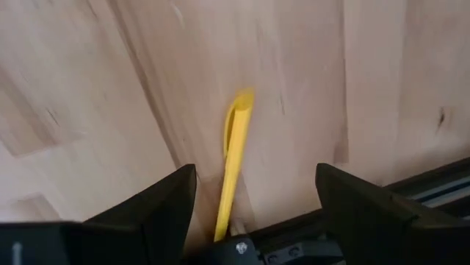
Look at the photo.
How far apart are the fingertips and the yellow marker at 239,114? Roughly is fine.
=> Close to 7 centimetres.
